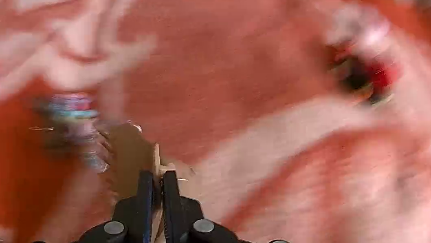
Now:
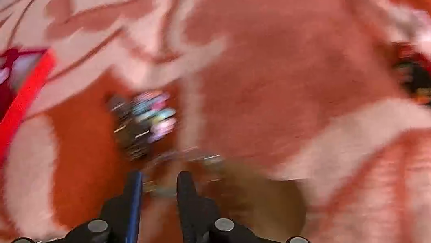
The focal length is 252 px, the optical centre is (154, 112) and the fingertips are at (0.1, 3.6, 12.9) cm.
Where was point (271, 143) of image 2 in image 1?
[187, 143]
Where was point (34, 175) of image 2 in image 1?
out of view
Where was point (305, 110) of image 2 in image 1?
[226, 110]
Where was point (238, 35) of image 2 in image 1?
[167, 35]
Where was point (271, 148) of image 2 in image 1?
[187, 147]
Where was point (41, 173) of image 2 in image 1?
out of view
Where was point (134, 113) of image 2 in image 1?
[60, 113]
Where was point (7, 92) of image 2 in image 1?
out of view
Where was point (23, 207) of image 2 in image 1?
out of view
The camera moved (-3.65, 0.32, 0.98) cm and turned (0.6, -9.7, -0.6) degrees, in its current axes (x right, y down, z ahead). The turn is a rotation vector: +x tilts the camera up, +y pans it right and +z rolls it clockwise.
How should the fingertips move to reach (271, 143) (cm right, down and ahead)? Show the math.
In image 1: (187, 143)
Lens distortion: too large to triangulate
Estimated depth ≈ 19.5 cm
Right of the camera ≈ 9.8 cm
Down from the camera ≈ 2.6 cm
From the fingertips = (right, down, depth) − fingertips = (9.8, 2.6, 19.5) − (0.1, 3.6, 12.9) = (9.7, -1.0, 6.6) cm
Is that point where the fingertips would close? no
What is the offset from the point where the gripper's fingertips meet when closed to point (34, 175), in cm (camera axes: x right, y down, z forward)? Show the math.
In image 1: out of view, so can't triangulate
Estimated depth ≈ 23.5 cm
Right of the camera ≈ -12.6 cm
Down from the camera ≈ 6.5 cm
From the fingertips = (right, down, depth) − fingertips = (-12.6, 6.5, 23.5) − (0.1, 3.6, 12.9) = (-12.7, 2.9, 10.6) cm
Is that point where the fingertips would close? no
